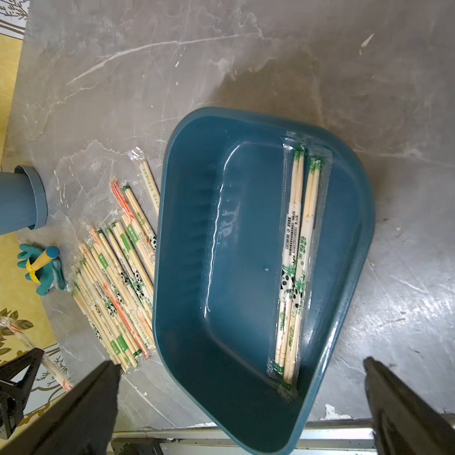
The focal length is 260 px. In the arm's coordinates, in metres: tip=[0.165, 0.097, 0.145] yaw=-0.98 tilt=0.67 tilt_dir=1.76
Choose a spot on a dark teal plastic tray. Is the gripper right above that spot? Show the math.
Dark teal plastic tray: at (221, 211)
Spot straight below the gripper: (336, 263)
Error right in the picture: about -0.114 m
Error up in the picture: about 0.029 m
Picture right, in the arm's axes = (cos(yaw), sin(yaw)) = (cos(-0.98), sin(-0.98)) = (0.557, -0.830)
Picture up, in the arm's axes = (-sin(yaw), cos(yaw)) = (0.830, 0.557)
Move = error right * picture right + error up * picture up = -0.114 * (0.557, -0.830) + 0.029 * (0.830, 0.557) = (-0.039, 0.111) m
Target = tip + move = (0.165, 0.097) + (-0.039, 0.111) = (0.126, 0.208) m
Length of the move = sqrt((-0.039)^2 + 0.111^2) = 0.118 m
Lined up (within 0.02 m)? 0.118 >= 0.02, so no
